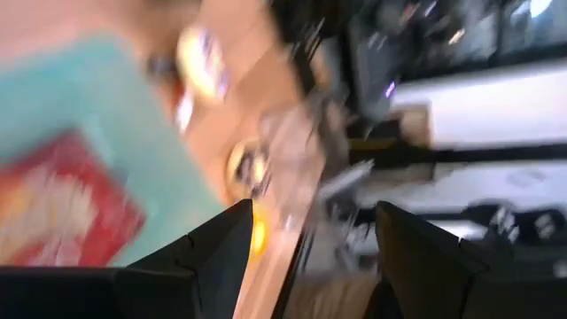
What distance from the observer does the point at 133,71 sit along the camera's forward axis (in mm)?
281

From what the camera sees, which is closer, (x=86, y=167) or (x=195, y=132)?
(x=86, y=167)

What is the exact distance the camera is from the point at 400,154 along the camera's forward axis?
2.174 ft

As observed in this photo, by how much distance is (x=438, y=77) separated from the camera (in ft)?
10.728

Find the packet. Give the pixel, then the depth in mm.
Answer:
(62,208), 217 mm

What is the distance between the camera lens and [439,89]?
127.50 inches

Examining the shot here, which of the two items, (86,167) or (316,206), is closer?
(86,167)

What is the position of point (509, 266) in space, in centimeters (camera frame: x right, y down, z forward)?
(4.8, 2.2, 6.1)

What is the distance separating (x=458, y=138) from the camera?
124.05 inches

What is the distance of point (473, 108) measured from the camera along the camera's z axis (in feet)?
10.008

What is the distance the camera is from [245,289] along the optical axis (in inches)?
16.71

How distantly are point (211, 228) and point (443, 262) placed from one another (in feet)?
0.194

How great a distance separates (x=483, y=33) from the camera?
3.108m

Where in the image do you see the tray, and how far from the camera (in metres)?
(62, 98), 0.225 metres

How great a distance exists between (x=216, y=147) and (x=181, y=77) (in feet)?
0.323

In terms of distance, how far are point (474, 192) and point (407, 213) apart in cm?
369.6

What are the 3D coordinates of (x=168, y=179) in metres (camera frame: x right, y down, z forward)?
(-0.128, 0.019, 0.313)

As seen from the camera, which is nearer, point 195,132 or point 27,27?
point 27,27

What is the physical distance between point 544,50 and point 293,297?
375.4cm
